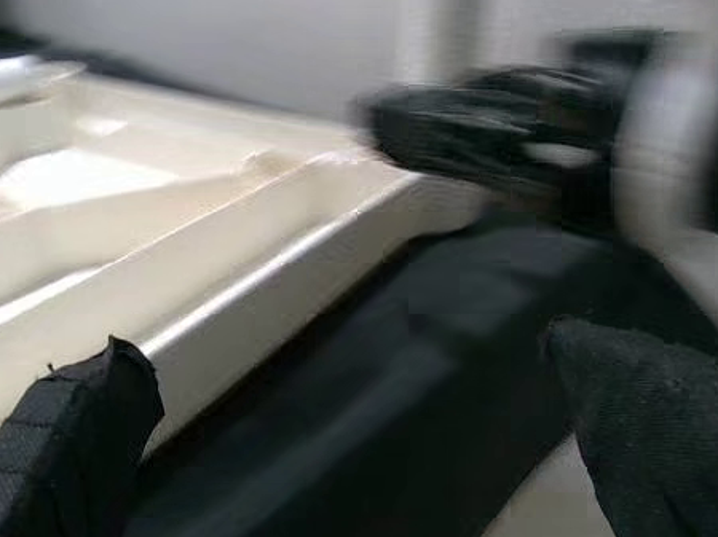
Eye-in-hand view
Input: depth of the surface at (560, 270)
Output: 11.3 inches
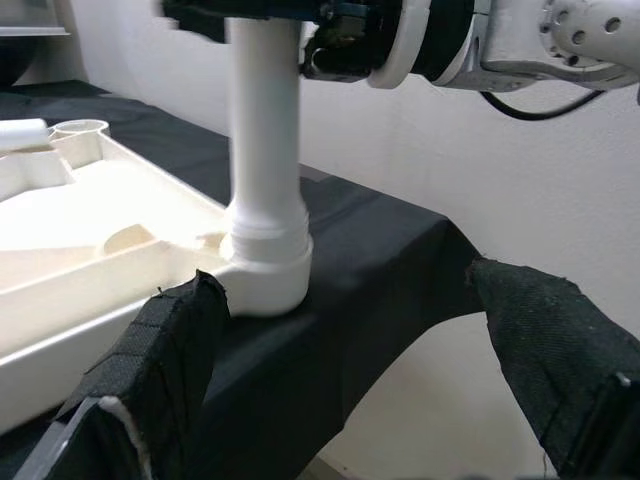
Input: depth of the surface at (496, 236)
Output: 17.0 inches
